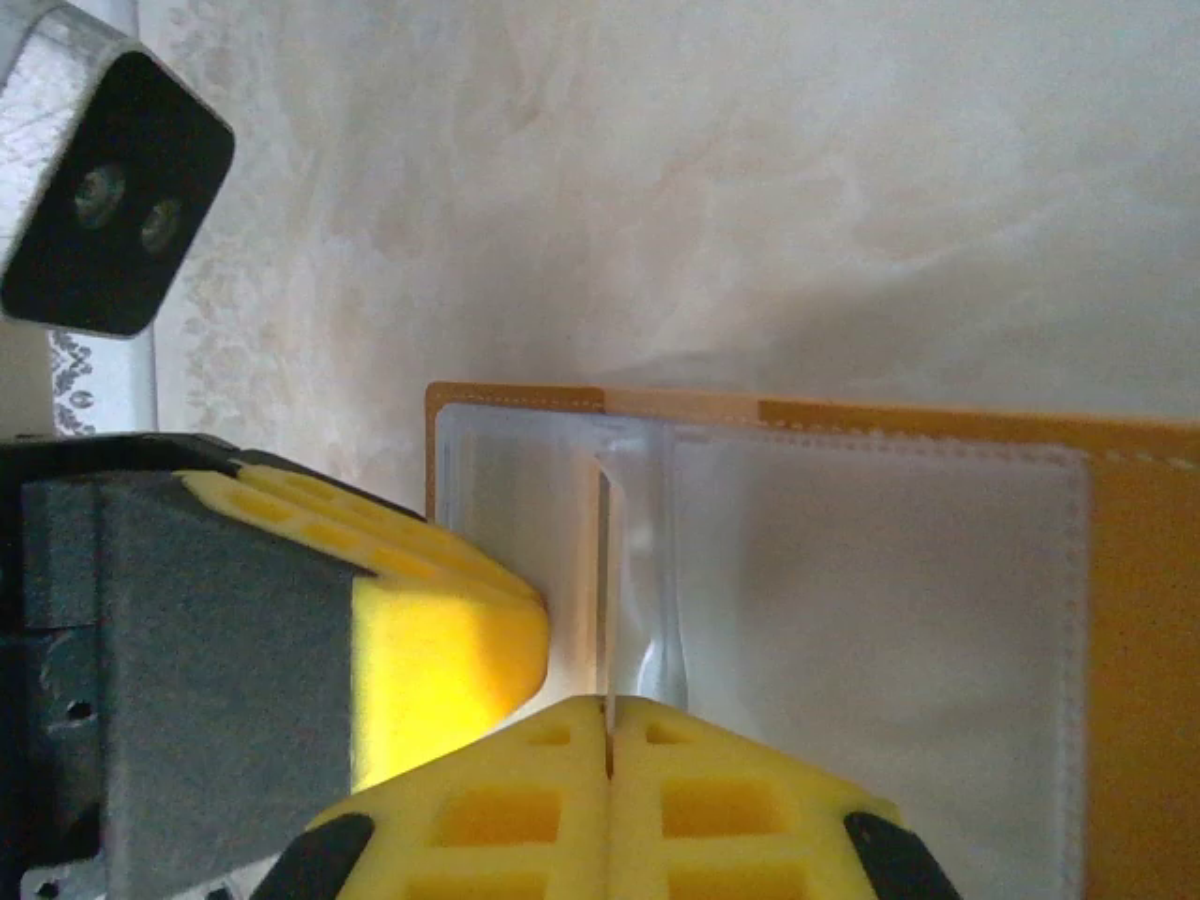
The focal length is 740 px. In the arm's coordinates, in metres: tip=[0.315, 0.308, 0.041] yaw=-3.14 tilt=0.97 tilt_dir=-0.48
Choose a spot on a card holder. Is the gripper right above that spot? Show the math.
Card holder: pixel (1144, 657)
Spot straight below the gripper: (756, 684)
Error right in the picture ≈ 0.048 m
Error up in the picture ≈ 0.017 m
Picture right, in the arm's axes = (cos(yaw), sin(yaw)) = (cos(-3.14), sin(-3.14)) = (-1.000, -0.002)
Picture up, in the arm's axes = (-sin(yaw), cos(yaw)) = (0.002, -1.000)
Move = error right * picture right + error up * picture up = 0.048 * (-1.000, -0.002) + 0.017 * (0.002, -1.000) = (-0.048, -0.017) m
Target = tip + move = (0.315, 0.308) + (-0.048, -0.017) = (0.267, 0.291) m
Length of the move = sqrt((-0.048)^2 + (-0.017)^2) = 0.051 m
Lined up (within 0.02 m)? 0.051 >= 0.02, so no
